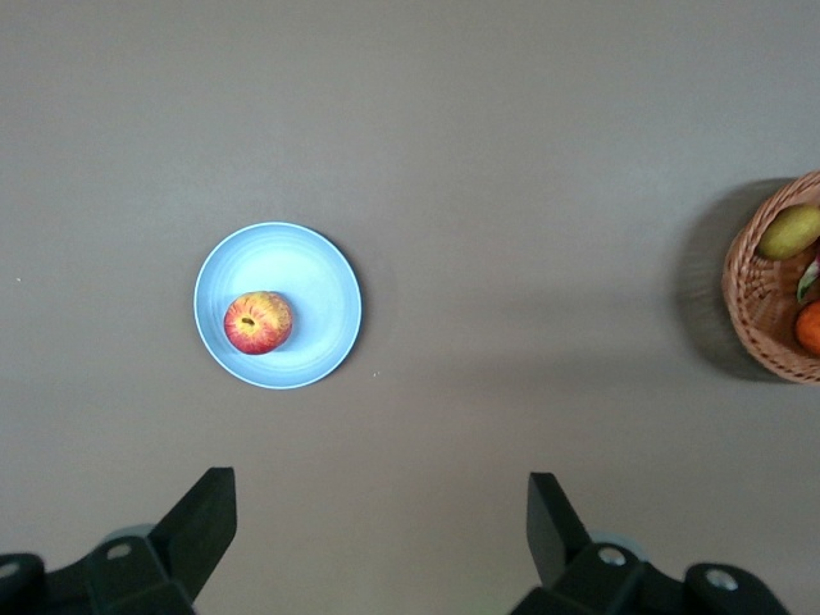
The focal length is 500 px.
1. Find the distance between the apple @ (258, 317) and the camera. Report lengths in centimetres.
54.6cm or so.
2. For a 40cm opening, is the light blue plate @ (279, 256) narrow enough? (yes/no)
yes
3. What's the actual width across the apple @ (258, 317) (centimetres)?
My estimate is 7.2cm.
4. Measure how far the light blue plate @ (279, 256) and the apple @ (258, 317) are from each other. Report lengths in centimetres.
About 9.0cm, straight-line.
